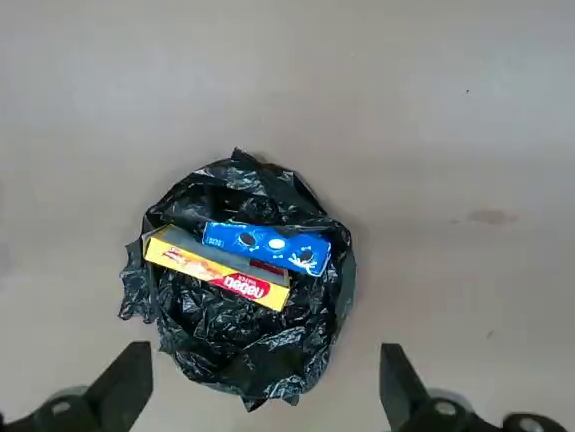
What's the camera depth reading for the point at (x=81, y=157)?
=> 57.5 cm
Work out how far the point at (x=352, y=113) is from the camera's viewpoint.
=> 56.0 cm
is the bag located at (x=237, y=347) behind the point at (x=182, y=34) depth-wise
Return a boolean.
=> True
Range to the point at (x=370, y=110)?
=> 55.9 cm
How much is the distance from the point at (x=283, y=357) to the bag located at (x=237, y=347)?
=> 8.2 cm
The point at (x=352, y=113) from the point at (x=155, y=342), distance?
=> 48.8 cm
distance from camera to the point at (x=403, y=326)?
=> 64.0 cm
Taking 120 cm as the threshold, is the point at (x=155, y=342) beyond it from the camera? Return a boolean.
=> False
